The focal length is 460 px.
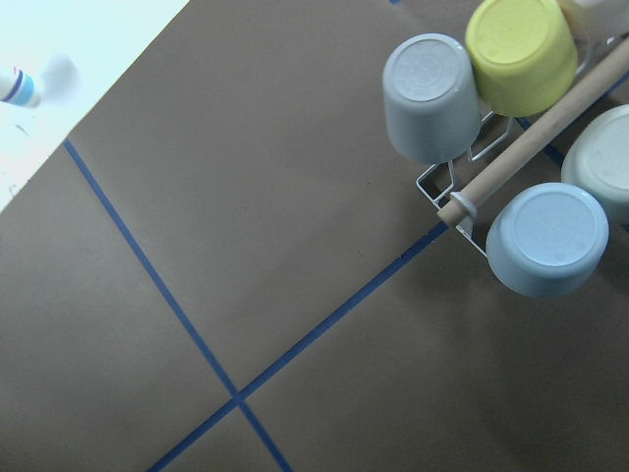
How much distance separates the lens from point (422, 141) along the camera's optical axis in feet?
1.10

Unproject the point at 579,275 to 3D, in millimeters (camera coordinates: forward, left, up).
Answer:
(273, -158, -22)

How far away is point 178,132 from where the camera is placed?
54.7 cm

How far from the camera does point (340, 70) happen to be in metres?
0.49

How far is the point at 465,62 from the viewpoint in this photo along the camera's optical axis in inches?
11.71

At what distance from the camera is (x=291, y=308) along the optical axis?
48.6 centimetres

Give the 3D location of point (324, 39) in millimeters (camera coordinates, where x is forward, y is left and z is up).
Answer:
(499, -11, 217)

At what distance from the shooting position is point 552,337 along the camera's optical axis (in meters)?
0.41

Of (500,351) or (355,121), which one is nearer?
(500,351)

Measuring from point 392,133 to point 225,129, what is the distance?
0.803 feet

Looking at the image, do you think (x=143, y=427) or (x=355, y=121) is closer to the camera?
(x=355, y=121)

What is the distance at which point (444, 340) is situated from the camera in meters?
0.44

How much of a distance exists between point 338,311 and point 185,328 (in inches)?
7.23

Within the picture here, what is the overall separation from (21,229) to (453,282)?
55.8cm

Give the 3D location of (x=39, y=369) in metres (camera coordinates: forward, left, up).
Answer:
(0.586, 0.354, -0.168)

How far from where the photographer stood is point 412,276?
0.45 meters

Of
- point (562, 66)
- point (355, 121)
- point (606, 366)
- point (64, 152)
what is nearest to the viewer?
point (562, 66)

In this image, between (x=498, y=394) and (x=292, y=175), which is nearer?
(x=498, y=394)

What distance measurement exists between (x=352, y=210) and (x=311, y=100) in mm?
131

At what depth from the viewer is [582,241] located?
0.26 metres

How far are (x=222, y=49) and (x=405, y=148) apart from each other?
29.8cm

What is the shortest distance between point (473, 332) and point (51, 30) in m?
0.81

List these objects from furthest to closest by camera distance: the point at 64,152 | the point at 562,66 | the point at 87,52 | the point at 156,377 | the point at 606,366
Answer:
the point at 87,52 → the point at 64,152 → the point at 156,377 → the point at 606,366 → the point at 562,66
